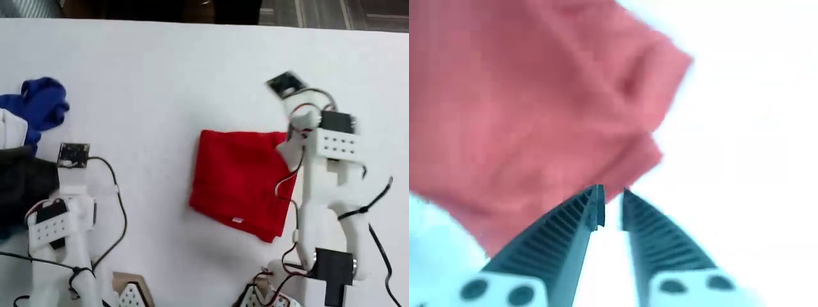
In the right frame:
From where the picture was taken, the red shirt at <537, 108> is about 0.187 m away.
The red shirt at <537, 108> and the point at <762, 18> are 0.153 m apart.
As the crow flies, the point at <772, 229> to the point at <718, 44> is 0.146 m.
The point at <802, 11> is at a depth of 0.181 m.
